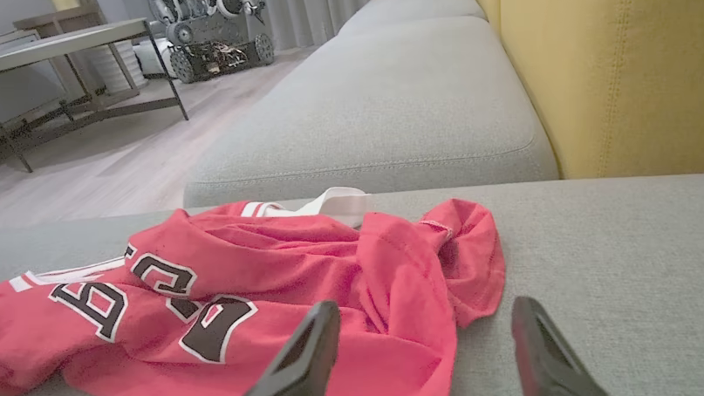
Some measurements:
1. From the camera's viewpoint, is pixel (296, 364) closer in than pixel (42, 99)?
a) No
b) Yes
b) Yes
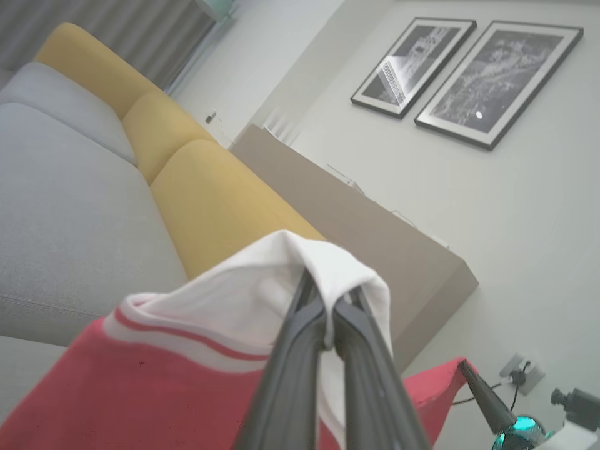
2. From the camera's viewpoint, is pixel (447, 75) closer in than pixel (469, 309)?
a) Yes
b) No
b) No
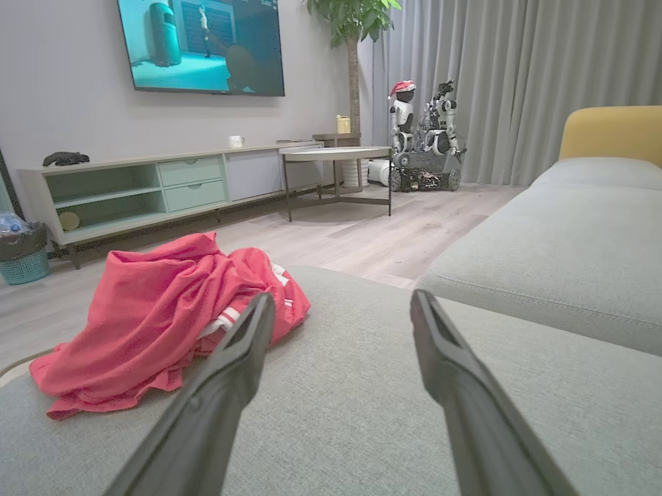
3. From the camera's viewpoint, is pixel (68, 134) closer in than pixel (473, 166)?
a) Yes
b) No
a) Yes
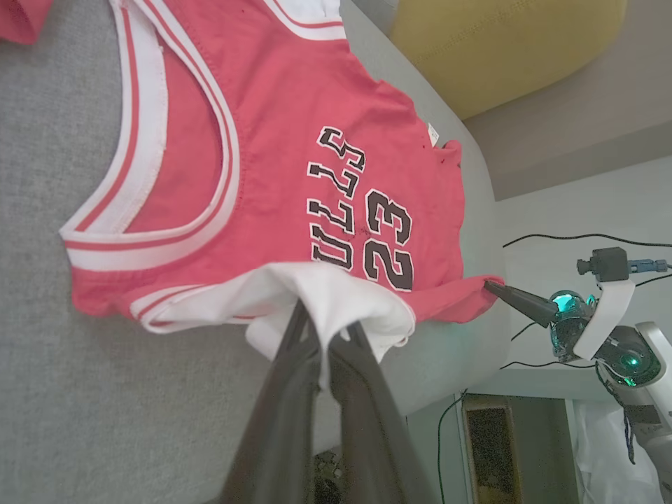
4. From the camera's viewpoint, is pixel (77, 487) closer in than pixel (553, 311)?
a) No
b) Yes
b) Yes
